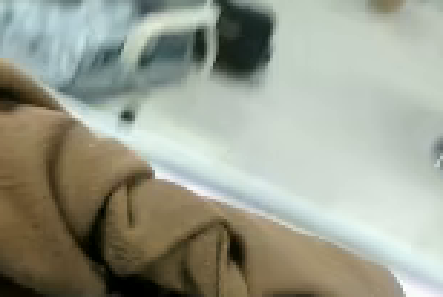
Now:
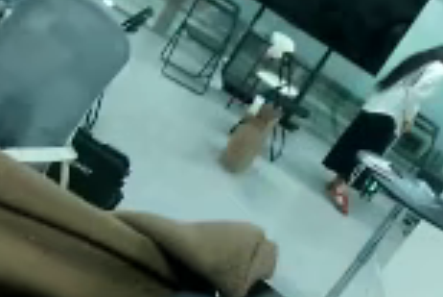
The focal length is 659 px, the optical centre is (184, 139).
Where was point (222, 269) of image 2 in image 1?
moved
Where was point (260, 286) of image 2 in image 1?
on the gripper
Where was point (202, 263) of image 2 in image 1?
moved
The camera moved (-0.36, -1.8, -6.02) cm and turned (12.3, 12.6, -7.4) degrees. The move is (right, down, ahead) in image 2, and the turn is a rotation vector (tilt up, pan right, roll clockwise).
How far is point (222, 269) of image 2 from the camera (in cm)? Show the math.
In image 1: it moved, so can't triangulate
Estimated depth ≈ 16.6 cm
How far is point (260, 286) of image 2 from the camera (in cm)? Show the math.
In image 1: it moves with the camera, so can't triangulate
Estimated depth ≈ 17.2 cm
